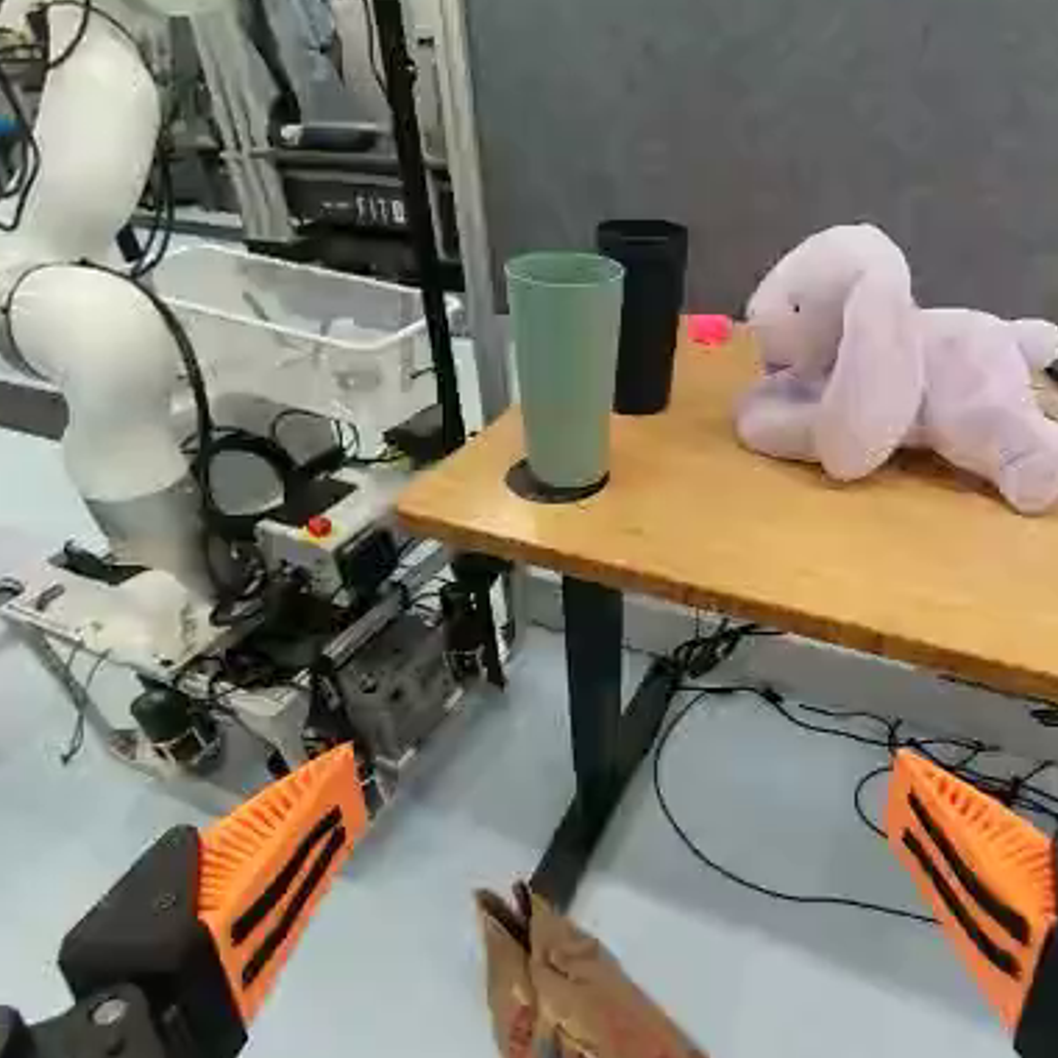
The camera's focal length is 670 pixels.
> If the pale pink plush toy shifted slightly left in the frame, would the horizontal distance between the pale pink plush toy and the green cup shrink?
yes
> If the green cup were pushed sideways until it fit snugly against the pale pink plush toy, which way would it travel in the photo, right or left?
right
